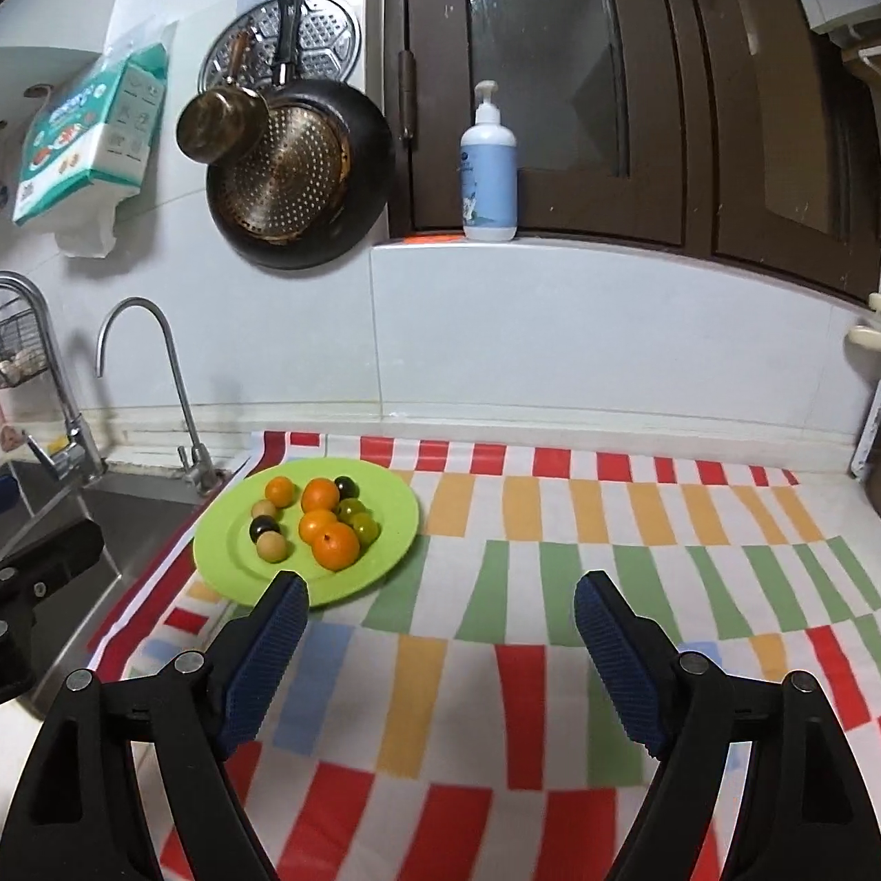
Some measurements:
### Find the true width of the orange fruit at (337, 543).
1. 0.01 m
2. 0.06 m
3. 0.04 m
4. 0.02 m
3

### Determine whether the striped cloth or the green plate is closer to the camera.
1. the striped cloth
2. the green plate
1

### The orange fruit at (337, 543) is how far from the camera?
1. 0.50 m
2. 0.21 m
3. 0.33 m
3

